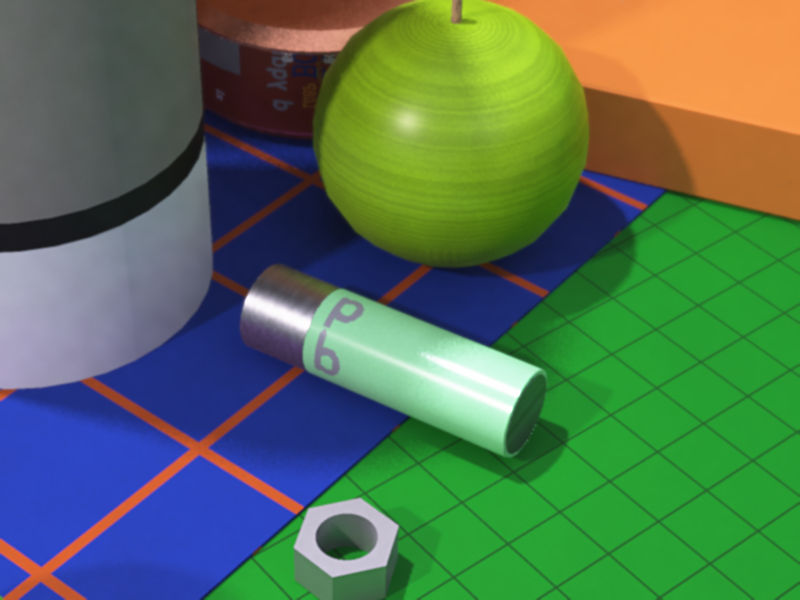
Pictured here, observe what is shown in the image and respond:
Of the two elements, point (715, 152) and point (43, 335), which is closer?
point (43, 335)

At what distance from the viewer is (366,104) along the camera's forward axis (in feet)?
1.258

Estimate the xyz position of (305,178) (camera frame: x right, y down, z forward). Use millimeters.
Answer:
(-26, -33, 448)

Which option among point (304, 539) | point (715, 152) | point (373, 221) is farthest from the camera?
point (715, 152)

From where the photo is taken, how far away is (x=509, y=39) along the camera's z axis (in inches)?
15.27

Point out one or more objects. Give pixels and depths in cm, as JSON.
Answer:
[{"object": "battery", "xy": [394, 359], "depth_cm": 36.5}]

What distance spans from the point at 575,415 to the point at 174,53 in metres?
0.122

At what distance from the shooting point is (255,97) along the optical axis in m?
0.452

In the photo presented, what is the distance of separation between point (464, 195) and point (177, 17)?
0.078 metres

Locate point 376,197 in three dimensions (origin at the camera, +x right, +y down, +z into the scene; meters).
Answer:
(-0.006, -0.024, 0.388)

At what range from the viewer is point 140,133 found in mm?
355

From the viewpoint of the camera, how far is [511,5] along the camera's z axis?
0.467 m

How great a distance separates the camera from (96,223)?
360 mm

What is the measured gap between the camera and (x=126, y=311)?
0.380 metres

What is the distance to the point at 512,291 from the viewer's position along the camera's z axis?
41.3 centimetres

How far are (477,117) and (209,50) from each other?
0.106 metres

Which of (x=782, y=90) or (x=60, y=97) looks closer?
(x=60, y=97)

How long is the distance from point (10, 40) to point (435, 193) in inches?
4.16
